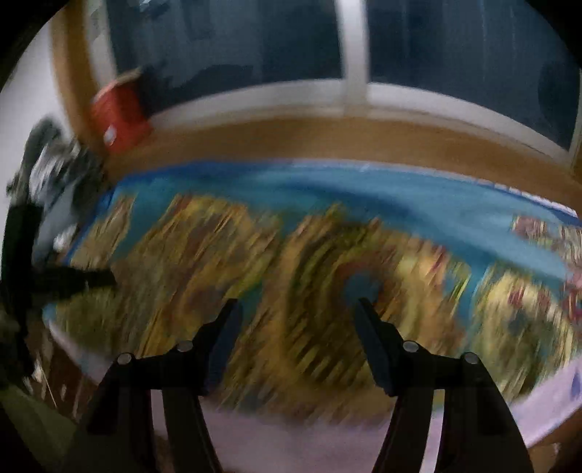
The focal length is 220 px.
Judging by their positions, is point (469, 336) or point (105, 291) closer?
point (469, 336)

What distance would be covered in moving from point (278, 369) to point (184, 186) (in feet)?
1.033

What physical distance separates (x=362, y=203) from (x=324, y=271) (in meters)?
0.101

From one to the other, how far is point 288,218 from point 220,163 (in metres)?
0.202

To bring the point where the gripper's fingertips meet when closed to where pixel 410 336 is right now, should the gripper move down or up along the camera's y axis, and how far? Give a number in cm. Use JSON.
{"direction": "down", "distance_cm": 4.0}

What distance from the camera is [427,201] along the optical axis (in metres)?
0.247

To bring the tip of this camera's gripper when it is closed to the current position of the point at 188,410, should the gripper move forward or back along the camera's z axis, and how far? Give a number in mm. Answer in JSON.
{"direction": "back", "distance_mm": 83}

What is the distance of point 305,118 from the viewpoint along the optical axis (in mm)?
305

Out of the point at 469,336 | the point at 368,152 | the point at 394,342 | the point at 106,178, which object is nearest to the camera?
the point at 394,342

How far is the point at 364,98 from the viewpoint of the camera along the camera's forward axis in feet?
1.103

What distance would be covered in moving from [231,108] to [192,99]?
0.128 metres

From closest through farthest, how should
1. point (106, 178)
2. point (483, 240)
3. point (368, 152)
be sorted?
point (483, 240)
point (368, 152)
point (106, 178)

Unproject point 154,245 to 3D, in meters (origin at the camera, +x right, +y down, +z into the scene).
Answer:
(-0.197, 0.001, 0.276)

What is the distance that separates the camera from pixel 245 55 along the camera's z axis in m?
0.342

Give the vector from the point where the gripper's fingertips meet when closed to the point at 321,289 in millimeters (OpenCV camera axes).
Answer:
(25, 4, 71)

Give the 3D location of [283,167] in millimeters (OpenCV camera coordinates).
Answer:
(-14, -116, 324)

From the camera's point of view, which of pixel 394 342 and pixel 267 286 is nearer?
pixel 394 342

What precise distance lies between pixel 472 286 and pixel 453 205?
119mm

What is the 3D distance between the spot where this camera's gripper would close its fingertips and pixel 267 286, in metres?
0.084

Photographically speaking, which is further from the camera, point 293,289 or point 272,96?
point 272,96

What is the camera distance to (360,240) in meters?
0.226

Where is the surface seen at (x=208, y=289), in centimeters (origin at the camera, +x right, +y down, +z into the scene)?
(-8.6, 4.5, 21.6)

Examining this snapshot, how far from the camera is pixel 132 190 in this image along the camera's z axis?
388 mm

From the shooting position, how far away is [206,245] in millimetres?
254

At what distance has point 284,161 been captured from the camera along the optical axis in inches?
13.25

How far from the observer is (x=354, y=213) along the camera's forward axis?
24.9cm

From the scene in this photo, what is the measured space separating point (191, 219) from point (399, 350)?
0.292 meters
